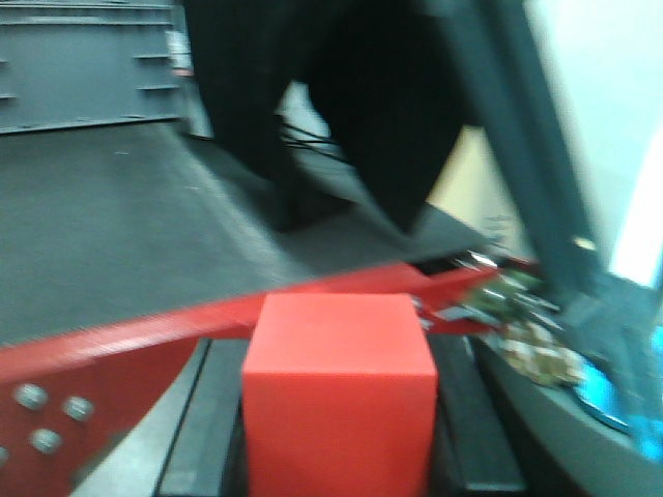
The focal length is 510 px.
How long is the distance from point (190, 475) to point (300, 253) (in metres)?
0.597

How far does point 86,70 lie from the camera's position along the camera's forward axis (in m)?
1.122

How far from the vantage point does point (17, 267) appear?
24.39 inches

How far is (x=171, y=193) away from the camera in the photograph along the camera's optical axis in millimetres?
824

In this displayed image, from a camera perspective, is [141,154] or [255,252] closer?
[255,252]

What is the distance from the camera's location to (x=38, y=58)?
1.050 metres

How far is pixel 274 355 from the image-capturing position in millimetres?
89

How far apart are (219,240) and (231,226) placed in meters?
0.041

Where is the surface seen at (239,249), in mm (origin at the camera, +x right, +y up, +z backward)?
(-112, -22, -652)

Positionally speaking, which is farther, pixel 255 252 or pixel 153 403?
pixel 255 252

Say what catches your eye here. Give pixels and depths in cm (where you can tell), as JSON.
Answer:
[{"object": "table", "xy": [135, 342]}, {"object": "magnetic block", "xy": [337, 414], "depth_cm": 8.8}]

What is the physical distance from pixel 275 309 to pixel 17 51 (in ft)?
3.641

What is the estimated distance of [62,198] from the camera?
750 mm

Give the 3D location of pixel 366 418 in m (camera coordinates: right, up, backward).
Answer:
(0.006, -0.032, -0.088)

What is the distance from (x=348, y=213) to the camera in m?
0.806

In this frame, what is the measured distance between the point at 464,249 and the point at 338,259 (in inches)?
7.09

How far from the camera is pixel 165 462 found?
0.074 meters

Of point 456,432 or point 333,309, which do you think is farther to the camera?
point 333,309
